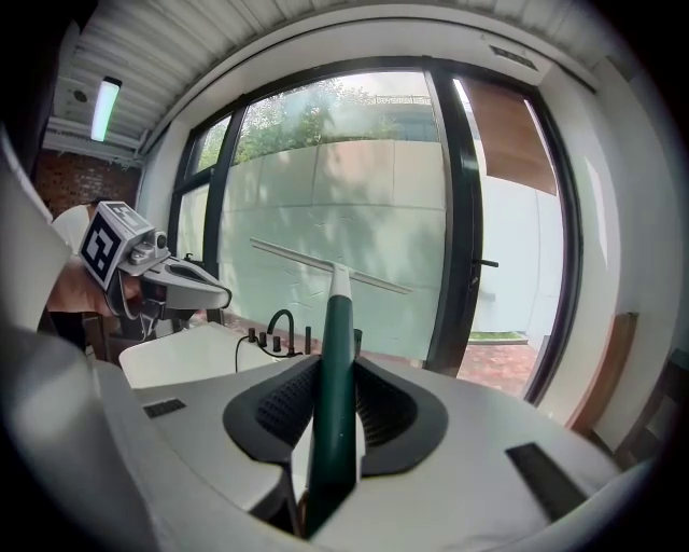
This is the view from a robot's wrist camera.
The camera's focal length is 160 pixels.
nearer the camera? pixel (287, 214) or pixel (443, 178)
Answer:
pixel (443, 178)
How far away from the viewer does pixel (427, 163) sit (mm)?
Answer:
718 mm
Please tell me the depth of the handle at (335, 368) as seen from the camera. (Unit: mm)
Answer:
96 mm
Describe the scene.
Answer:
A gripper with black fingers holds a squeegee with a green handle in front of a large window with a dark frame. Beside the window is a glass door, and a pale wall and greenery can be seen outside. On the left, another gripper-like device carries a cube with a black and white marker, near a brick wall and a lit ceiling light.
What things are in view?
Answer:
Squeegee, gripper, window, glass door, ceiling light, marker cube, person.
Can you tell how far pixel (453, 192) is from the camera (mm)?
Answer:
655 mm
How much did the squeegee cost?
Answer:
The photo doesn't show the squeegee's price, so I can't tell.
